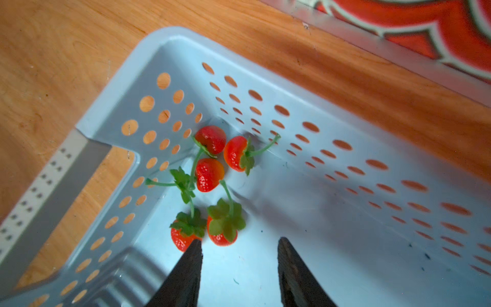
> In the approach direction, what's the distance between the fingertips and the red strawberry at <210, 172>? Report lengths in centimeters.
Around 5.0 cm forward.
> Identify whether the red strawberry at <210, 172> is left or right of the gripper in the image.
Left for the red strawberry at <210, 172>.
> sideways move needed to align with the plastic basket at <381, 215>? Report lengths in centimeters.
9.6 cm to the right, more or less.
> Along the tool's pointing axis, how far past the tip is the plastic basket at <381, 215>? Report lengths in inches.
1.0 in from the fingertips.
